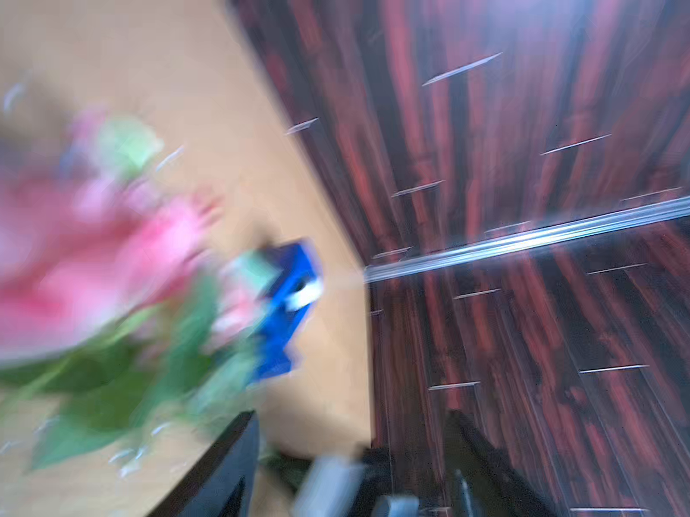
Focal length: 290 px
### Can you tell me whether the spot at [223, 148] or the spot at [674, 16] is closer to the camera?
spot at [223, 148]

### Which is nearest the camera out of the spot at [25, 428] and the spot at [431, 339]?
spot at [25, 428]

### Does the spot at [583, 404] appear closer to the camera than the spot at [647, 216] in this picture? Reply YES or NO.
YES

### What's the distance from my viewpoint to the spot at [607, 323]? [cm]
67.1

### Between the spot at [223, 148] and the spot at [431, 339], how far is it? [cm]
65.3

